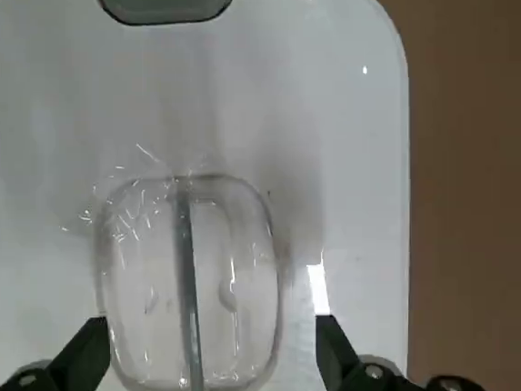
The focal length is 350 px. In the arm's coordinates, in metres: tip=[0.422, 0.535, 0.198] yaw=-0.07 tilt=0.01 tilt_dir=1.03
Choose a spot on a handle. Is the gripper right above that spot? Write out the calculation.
Handle: pixel (185, 289)
Spot straight below the gripper: (217, 298)
Error right in the picture ≈ -0.016 m
Error up in the picture ≈ 0.005 m
Picture right, in the arm's axes = (cos(yaw), sin(yaw)) = (cos(-0.07), sin(-0.07)) = (0.998, -0.070)
Picture up, in the arm's axes = (-sin(yaw), cos(yaw)) = (0.070, 0.998)
Move = error right × picture right + error up × picture up = -0.016 × (0.998, -0.070) + 0.005 × (0.070, 0.998) = (-0.016, 0.006) m
New position = tip + move = (0.422, 0.535) + (-0.016, 0.006) = (0.406, 0.541) m
Length of the move = √((-0.016)² + 0.006²) = 0.017 m
Lined up (within 0.02 m)? 0.017 < 0.02, so yes
